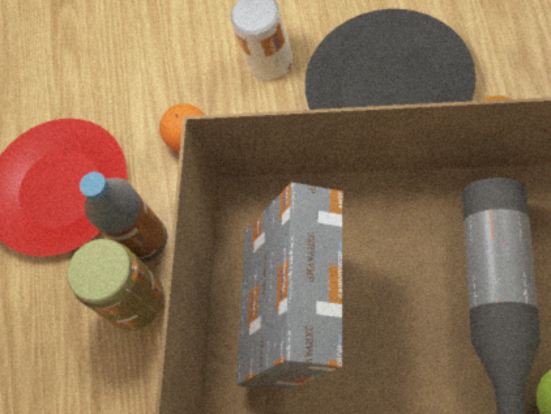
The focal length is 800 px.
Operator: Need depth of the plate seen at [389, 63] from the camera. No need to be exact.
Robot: 1116 mm.
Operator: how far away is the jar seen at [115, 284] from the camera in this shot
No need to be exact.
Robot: Depth: 921 mm.
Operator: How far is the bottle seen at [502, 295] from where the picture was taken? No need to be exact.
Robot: I'd say 893 mm.
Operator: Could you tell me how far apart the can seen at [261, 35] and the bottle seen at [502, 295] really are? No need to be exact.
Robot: My estimate is 444 mm.
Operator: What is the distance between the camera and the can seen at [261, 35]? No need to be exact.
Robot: I'd say 1039 mm.
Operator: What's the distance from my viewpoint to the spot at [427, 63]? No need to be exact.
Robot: Its depth is about 1105 mm.
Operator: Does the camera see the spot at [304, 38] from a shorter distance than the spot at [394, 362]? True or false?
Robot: False.
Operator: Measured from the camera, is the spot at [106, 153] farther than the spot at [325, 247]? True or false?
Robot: True.
